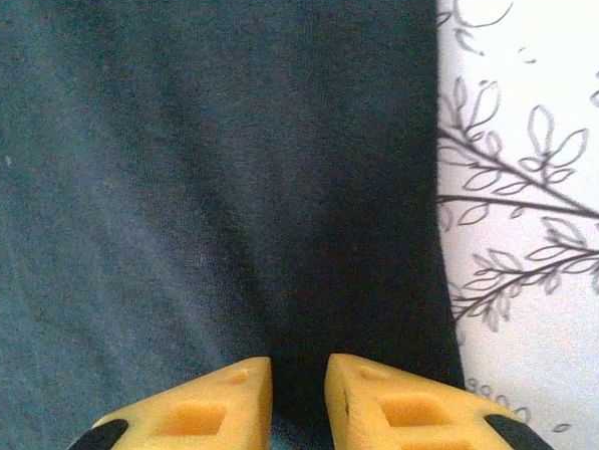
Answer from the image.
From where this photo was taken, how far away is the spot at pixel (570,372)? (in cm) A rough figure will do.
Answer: ~7 centimetres
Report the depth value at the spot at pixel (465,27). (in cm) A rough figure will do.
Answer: ~7 centimetres
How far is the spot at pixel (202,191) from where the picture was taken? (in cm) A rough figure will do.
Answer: ~10 centimetres
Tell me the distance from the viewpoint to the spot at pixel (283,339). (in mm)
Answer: ~95 millimetres
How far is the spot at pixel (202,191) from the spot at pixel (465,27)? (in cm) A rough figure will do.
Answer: ~7 centimetres
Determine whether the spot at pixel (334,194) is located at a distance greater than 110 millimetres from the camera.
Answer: No
